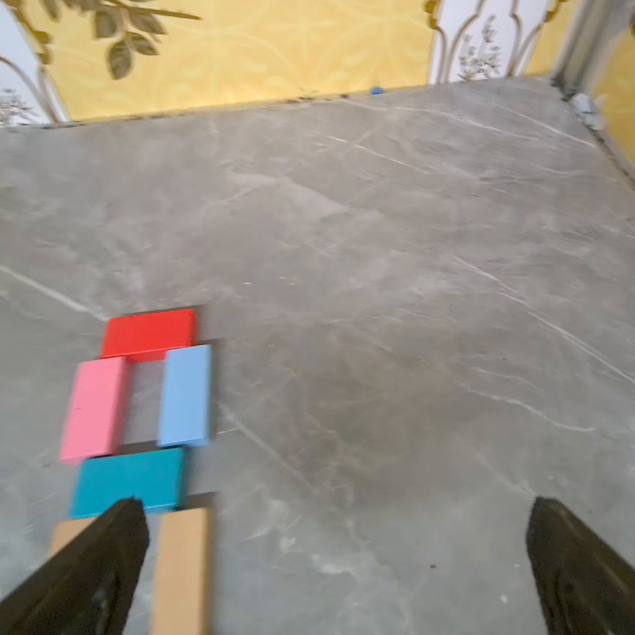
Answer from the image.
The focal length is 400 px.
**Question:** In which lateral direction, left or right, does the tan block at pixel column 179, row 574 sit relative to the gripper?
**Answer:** left

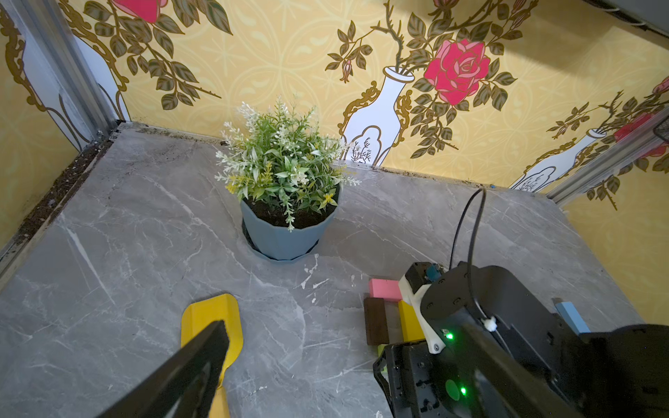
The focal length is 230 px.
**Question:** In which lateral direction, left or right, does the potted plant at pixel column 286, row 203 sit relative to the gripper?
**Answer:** left

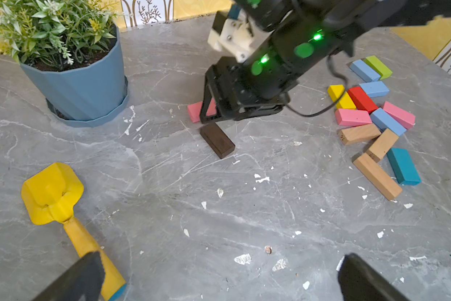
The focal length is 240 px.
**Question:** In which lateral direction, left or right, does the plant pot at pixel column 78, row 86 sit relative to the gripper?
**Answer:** left

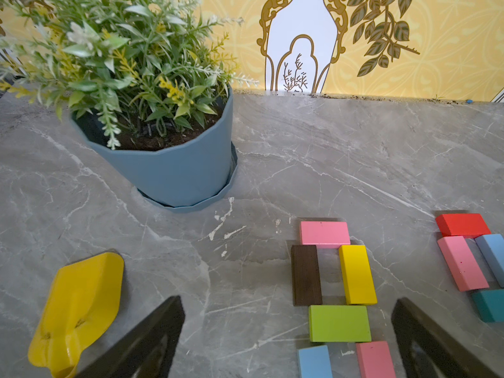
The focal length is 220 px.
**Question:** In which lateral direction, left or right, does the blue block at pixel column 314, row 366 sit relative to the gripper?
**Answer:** right

